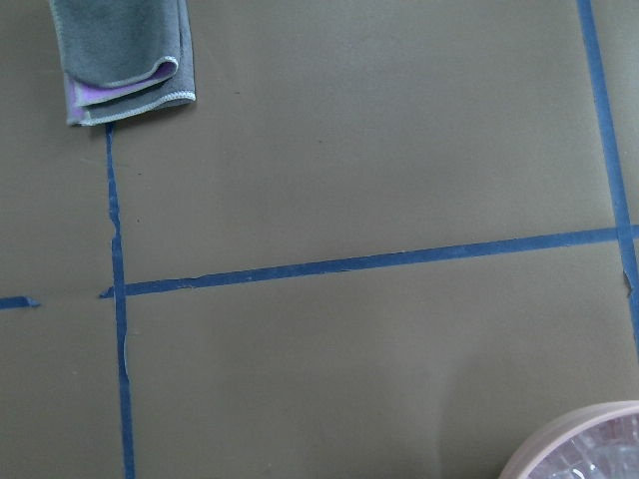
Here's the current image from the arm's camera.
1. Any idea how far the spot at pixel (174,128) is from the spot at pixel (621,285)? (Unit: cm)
37.6 cm.
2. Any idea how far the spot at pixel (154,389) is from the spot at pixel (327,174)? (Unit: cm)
22.8 cm.
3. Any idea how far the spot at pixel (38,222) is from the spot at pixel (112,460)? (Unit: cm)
21.5 cm.
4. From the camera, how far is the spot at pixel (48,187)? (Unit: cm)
41.0 cm.
